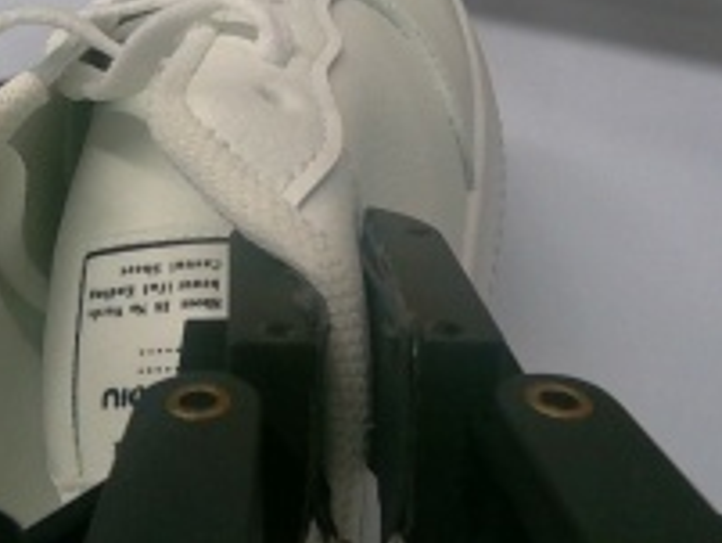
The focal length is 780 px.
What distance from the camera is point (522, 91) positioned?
0.984 ft

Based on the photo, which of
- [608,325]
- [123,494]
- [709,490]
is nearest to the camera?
[123,494]

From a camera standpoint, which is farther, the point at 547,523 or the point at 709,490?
the point at 709,490

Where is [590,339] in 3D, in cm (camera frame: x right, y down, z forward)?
(7.0, 2.1, 25.4)

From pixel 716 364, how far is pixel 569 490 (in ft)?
0.642

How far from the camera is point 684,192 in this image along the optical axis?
26.0cm

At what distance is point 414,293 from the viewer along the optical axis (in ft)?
0.281

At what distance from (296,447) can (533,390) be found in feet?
0.077

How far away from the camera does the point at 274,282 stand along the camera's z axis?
0.089 meters

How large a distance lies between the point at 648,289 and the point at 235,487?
21.6 cm

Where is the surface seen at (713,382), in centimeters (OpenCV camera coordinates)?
(9.8, 3.1, 23.6)

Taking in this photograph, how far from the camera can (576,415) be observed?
71 millimetres

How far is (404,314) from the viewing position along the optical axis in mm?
82

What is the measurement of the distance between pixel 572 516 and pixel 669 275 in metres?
0.209

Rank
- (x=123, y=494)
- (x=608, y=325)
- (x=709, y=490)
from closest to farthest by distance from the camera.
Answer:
(x=123, y=494) → (x=709, y=490) → (x=608, y=325)

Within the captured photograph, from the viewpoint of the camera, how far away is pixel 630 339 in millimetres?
250

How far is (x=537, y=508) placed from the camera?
6.3 cm

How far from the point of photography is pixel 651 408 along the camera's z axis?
0.240 meters

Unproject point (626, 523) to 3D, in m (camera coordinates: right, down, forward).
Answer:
(0.018, 0.018, 0.059)

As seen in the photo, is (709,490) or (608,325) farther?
(608,325)

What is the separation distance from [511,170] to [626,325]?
0.229ft

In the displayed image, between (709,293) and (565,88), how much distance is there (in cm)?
9.1
